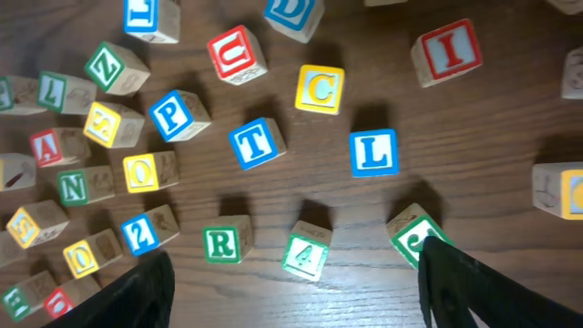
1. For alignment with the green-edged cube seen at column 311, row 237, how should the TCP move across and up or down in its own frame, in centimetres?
Right: 1.6 cm / down: 6.9 cm.
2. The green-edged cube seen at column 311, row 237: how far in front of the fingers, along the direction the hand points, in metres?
0.103 m.
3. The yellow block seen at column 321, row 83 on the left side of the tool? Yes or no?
No.
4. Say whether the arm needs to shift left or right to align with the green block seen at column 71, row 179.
Left.
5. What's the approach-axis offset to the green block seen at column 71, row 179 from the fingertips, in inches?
6.0 in.
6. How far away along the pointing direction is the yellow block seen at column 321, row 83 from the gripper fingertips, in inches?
5.2 in.
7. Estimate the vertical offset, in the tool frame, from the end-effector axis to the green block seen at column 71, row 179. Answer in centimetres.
Down: 4.8 cm.
